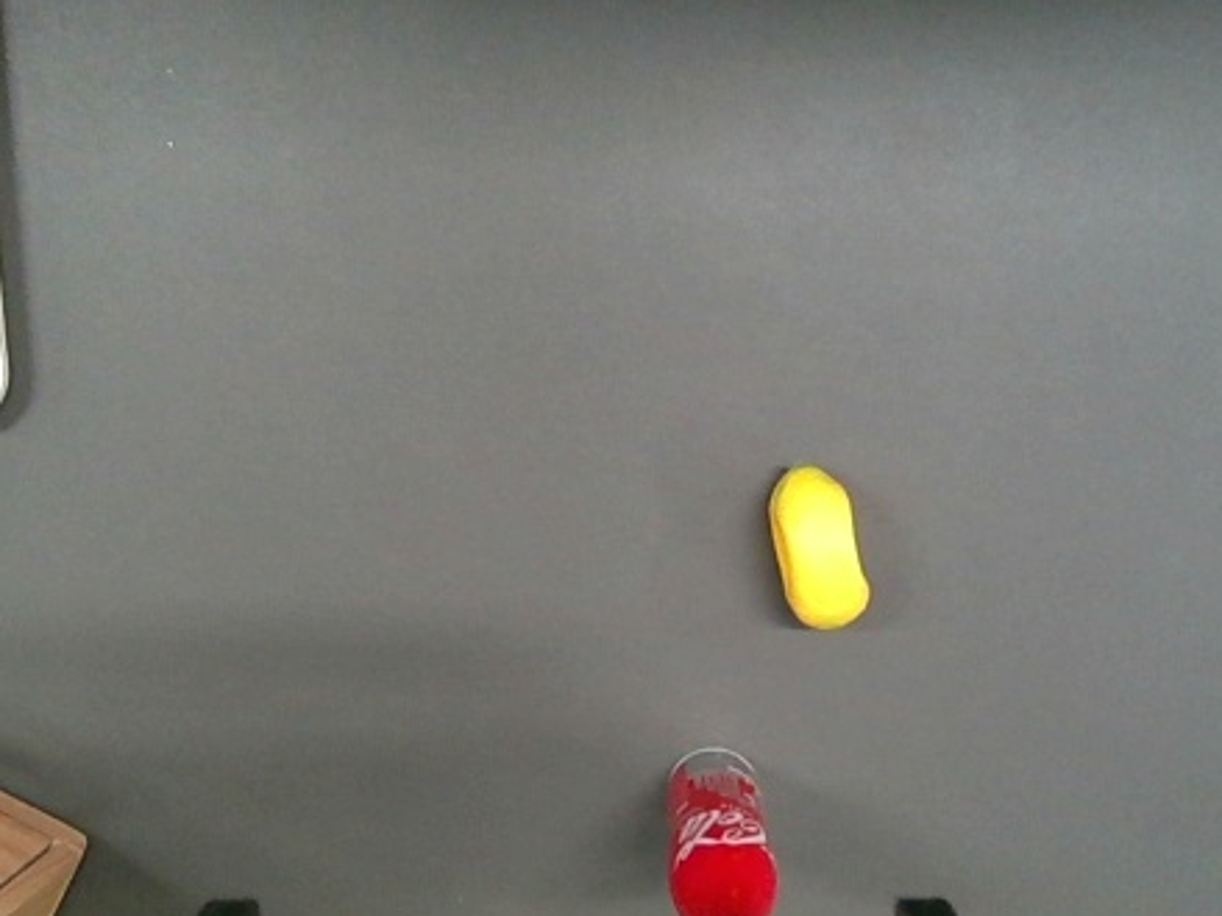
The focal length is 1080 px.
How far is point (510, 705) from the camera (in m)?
0.62
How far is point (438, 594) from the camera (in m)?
0.60
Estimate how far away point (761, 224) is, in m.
0.56
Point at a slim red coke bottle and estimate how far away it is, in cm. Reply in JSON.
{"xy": [722, 864], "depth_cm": 50.1}
